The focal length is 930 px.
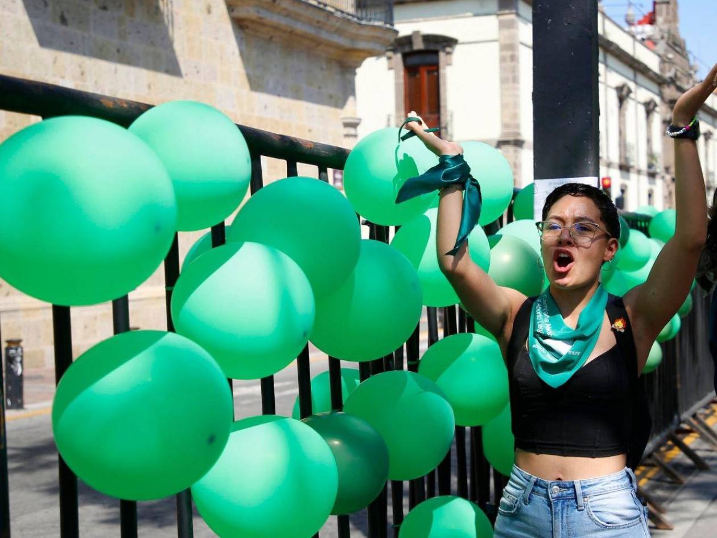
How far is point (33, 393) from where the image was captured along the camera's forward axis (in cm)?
1158

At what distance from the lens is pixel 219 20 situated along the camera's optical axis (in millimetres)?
16312

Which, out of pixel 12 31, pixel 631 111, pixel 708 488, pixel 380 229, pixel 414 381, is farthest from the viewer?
pixel 631 111

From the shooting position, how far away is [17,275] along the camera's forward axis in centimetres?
186

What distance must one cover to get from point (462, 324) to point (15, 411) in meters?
7.64

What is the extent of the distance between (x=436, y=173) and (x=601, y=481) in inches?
38.6

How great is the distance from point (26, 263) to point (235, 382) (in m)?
11.7

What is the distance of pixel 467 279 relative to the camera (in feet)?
8.85

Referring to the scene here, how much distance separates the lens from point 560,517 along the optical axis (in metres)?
2.49

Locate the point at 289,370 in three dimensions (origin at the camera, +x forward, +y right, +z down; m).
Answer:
(14.16, -1.04, 1.54)

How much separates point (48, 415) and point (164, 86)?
6.73 metres

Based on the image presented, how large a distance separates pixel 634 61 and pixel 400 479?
130 feet

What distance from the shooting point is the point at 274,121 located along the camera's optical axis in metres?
17.8

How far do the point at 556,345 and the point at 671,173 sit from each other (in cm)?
4867

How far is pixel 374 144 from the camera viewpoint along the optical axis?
3084 millimetres

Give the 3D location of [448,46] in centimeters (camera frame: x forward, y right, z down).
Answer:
(3069, 294, -731)

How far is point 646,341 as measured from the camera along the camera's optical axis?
2.66 metres

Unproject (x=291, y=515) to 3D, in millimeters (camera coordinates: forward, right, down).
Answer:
(2318, -167, 612)

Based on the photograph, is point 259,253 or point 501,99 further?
point 501,99

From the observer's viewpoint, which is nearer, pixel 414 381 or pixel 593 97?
pixel 414 381

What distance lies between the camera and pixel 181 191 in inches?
88.8

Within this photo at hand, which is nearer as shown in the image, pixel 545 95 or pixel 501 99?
pixel 545 95

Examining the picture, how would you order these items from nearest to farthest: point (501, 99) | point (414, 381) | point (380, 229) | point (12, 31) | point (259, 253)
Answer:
1. point (259, 253)
2. point (414, 381)
3. point (380, 229)
4. point (12, 31)
5. point (501, 99)
